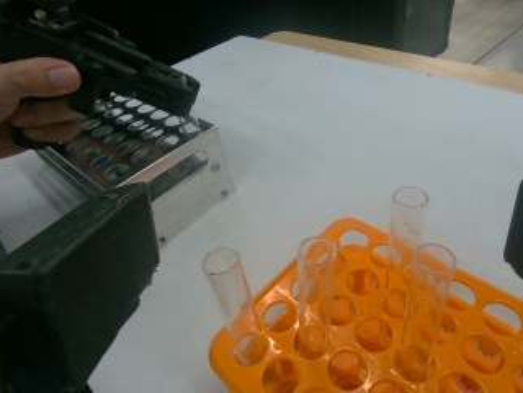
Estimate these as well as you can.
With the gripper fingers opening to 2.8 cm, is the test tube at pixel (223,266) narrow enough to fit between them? yes
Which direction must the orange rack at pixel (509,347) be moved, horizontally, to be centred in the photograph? left
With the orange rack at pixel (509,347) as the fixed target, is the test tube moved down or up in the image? down
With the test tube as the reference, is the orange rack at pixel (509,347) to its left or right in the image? right
